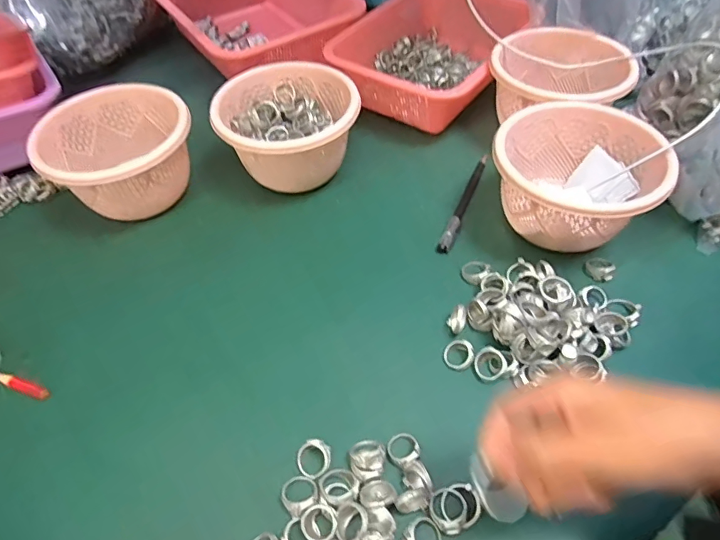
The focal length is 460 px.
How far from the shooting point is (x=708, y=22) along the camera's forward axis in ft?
1.56

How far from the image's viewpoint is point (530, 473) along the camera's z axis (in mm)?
226

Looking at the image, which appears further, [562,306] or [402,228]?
[402,228]

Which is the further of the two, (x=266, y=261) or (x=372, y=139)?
(x=372, y=139)

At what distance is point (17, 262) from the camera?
0.46 metres

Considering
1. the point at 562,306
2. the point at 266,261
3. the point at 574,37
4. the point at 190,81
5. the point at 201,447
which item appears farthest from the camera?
the point at 190,81

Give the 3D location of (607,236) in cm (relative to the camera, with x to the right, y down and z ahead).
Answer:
(22.1, -3.0, 41.3)

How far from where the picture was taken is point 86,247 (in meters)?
0.46

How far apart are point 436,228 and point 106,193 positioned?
0.33 meters

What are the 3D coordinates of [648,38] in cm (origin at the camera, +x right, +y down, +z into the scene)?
(36.7, -29.4, 58.9)

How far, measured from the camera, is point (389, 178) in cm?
51.6

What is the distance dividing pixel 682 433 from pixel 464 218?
0.989ft

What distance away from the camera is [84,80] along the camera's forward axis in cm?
70.4

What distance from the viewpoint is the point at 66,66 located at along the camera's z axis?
2.200 ft

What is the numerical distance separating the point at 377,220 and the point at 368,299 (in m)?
0.10

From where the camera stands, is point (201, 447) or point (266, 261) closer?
point (201, 447)

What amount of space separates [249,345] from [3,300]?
0.25m

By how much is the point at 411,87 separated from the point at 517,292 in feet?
0.83

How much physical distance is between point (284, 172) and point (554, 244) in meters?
0.27

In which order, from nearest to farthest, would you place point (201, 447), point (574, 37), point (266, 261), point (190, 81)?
point (201, 447) < point (266, 261) < point (574, 37) < point (190, 81)

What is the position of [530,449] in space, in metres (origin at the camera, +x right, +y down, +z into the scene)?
(0.085, 0.089, 0.230)

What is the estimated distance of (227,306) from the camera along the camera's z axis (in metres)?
0.40

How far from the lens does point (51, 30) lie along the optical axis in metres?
0.64
